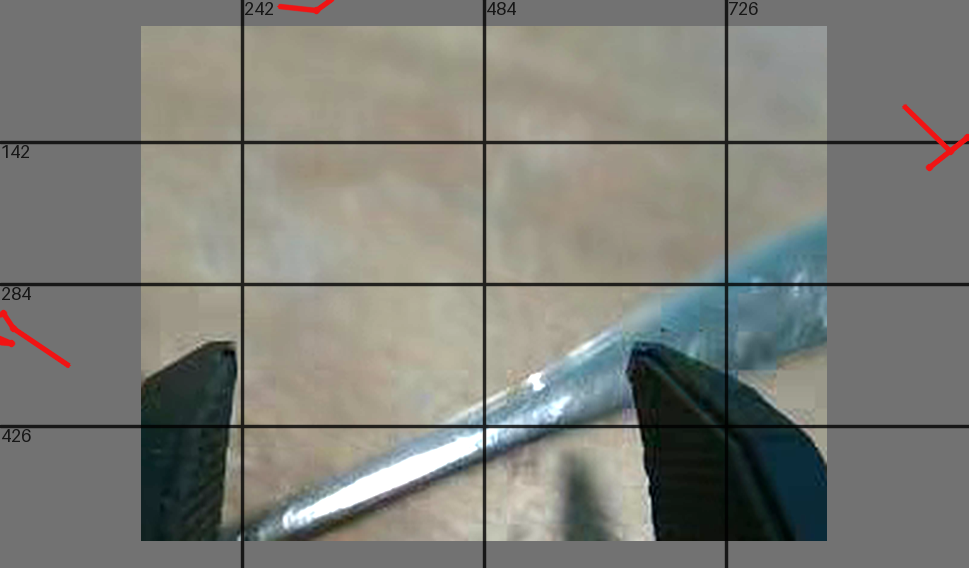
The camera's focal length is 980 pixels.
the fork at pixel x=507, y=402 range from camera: 13.1cm
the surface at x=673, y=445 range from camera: 9.8cm
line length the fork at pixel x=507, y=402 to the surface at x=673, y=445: 3.6cm
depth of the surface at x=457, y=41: 16.6cm
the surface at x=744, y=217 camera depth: 15.2cm
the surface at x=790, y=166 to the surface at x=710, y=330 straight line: 3.4cm
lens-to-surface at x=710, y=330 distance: 14.0cm
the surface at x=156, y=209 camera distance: 14.1cm
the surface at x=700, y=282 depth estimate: 14.5cm
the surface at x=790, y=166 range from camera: 15.8cm
